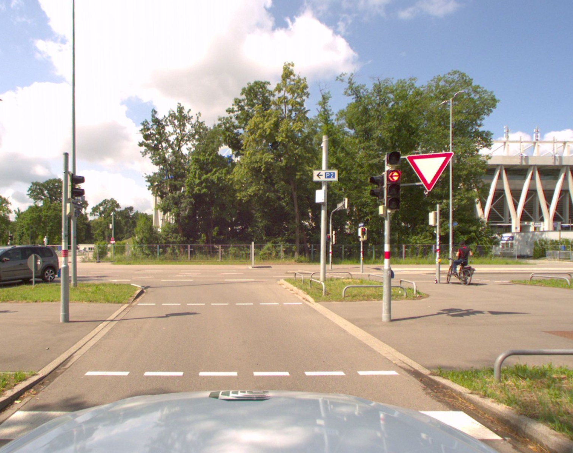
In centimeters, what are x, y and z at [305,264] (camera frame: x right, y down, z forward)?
(168, 391, 3857)

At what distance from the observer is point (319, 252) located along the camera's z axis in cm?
4918

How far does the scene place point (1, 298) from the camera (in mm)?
9547

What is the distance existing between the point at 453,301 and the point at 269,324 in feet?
19.2

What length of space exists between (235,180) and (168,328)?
36.3 m

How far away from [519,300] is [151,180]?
38.1 metres

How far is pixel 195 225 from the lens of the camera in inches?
1741

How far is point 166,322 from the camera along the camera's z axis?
24.4ft

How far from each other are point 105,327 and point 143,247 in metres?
36.6

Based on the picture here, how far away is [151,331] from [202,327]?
989 millimetres

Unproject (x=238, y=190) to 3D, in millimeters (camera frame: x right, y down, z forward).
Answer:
(-5875, -4153, 42714)

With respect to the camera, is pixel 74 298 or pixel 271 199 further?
pixel 271 199

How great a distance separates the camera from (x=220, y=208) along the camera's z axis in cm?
4254

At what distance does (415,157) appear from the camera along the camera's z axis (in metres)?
7.97

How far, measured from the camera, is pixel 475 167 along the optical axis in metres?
45.1

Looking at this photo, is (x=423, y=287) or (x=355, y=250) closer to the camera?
(x=423, y=287)

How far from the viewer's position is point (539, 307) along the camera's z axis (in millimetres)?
9803

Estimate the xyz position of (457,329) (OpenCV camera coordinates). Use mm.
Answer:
(3109, 1907, 7272)

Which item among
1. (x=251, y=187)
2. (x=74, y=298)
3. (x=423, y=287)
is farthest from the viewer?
(x=251, y=187)

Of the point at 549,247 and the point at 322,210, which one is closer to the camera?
the point at 322,210

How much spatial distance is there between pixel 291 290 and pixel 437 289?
5.23m

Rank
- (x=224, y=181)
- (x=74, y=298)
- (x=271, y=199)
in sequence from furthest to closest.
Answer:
(x=271, y=199) → (x=224, y=181) → (x=74, y=298)

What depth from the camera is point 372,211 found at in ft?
150
